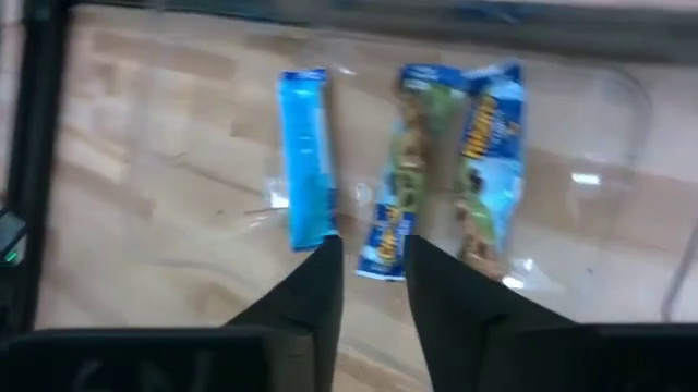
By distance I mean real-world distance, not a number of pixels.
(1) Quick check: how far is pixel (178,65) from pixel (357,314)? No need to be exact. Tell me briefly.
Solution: Pixel (178,65) and pixel (357,314) sit about 0.28 m from each other.
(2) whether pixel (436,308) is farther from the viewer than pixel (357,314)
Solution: no
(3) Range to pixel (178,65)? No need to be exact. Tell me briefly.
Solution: The range from the camera to pixel (178,65) is 0.33 m.
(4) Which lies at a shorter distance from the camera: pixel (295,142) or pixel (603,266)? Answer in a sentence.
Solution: Weighing pixel (295,142) against pixel (603,266) for camera distance, the nearer is pixel (603,266).
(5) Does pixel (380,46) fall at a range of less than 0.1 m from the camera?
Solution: no
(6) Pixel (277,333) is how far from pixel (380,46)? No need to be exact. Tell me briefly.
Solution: The straight-line distance between pixel (380,46) and pixel (277,333) is 0.23 m.
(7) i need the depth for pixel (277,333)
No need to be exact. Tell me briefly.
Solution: Along the camera's viewing axis, pixel (277,333) is 0.04 m out.
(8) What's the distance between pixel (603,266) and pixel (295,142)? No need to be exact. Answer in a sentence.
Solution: The segment joining pixel (603,266) and pixel (295,142) has a length of 0.19 m.
